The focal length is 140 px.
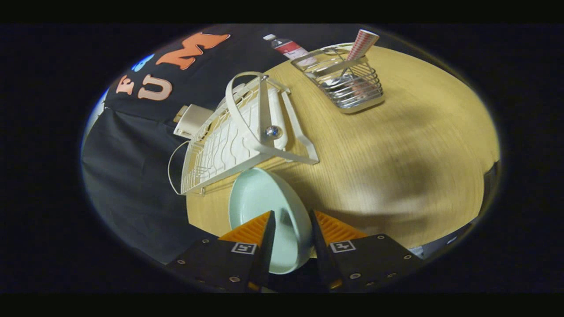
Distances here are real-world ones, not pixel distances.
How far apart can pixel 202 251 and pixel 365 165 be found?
184 millimetres

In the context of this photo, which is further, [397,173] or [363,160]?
[363,160]

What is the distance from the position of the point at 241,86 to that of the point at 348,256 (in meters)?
0.65

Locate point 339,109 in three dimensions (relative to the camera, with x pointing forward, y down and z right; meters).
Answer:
(0.180, -0.088, 0.075)

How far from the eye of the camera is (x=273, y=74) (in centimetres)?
35.7

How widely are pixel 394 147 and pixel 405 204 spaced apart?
7.7 cm

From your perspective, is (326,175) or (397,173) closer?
(397,173)

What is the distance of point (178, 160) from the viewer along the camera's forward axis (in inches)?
34.92

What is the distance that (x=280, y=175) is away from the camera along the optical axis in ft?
0.80

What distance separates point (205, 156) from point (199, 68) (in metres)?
0.50

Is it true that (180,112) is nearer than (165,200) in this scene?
Yes

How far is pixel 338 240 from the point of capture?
8.5cm

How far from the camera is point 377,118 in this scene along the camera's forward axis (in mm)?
150

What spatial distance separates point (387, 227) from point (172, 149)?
1.23 metres

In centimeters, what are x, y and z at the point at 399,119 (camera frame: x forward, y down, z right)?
(12.9, -6.3, 14.1)

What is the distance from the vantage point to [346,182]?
0.17 metres

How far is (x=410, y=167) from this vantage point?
4.61 inches

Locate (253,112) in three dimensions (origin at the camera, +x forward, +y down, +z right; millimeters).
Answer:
(342, -154, -83)

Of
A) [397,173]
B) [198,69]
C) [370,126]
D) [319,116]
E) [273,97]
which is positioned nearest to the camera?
[397,173]

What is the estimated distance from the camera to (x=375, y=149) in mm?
149

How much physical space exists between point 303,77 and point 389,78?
18.5 cm

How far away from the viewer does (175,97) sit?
562mm

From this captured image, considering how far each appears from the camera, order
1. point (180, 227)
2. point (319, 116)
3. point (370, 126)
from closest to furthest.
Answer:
point (370, 126) → point (319, 116) → point (180, 227)
